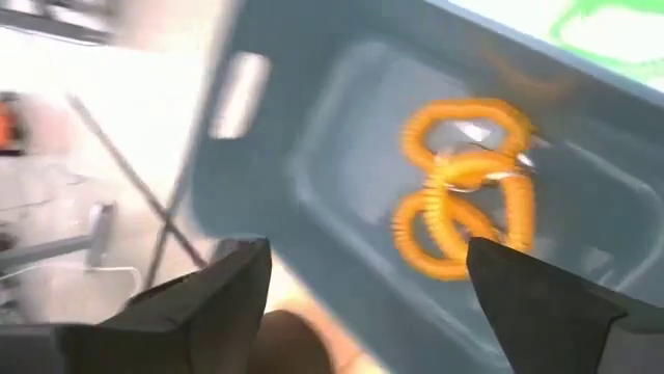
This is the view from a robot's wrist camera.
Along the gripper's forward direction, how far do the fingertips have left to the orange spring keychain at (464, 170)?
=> 5.2 cm.
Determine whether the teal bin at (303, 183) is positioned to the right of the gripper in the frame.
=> No.
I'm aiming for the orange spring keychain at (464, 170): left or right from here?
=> Right.
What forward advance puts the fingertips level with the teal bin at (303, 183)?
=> 11.0 cm.
